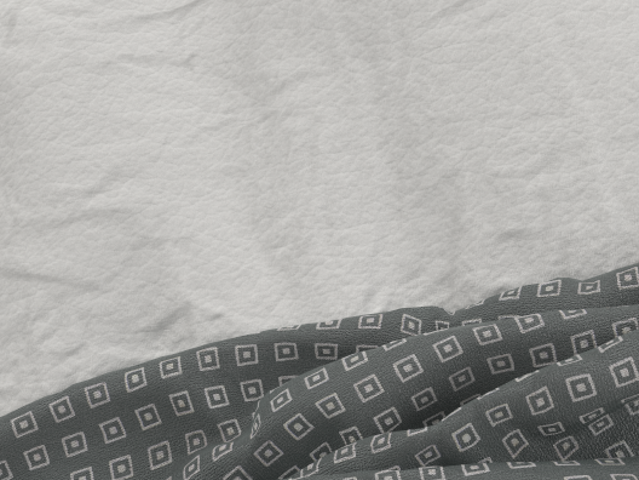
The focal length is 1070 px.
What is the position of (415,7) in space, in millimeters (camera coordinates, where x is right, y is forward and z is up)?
(58, 648, 140)

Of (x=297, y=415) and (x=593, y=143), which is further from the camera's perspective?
(x=593, y=143)

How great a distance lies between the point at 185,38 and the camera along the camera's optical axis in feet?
2.27

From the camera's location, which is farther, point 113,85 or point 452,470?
point 113,85

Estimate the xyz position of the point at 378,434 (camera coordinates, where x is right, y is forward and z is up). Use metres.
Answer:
(0.03, 0.55, -0.10)

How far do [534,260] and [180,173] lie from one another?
0.22 m

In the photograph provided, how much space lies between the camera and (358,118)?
65cm

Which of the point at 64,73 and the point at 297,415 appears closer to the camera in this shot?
the point at 297,415

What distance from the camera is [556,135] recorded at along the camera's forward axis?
603 mm

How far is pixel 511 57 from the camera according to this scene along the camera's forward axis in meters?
0.62

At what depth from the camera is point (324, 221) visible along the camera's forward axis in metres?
0.63

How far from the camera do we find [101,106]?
67 cm

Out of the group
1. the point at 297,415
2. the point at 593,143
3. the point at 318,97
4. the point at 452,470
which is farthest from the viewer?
the point at 318,97

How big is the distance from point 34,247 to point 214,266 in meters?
0.11

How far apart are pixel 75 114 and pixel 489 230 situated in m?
0.26

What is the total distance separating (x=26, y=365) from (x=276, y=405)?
0.16m

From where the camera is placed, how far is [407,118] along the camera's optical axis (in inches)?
25.1

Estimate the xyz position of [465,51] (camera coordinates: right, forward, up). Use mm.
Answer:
(86, 629, 111)

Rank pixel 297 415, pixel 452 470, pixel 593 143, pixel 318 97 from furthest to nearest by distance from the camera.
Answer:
pixel 318 97 → pixel 593 143 → pixel 297 415 → pixel 452 470

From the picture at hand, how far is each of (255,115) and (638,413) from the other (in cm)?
29

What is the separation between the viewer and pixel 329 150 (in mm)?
644

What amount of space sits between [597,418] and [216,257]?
9.5 inches

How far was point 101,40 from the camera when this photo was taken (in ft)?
2.24
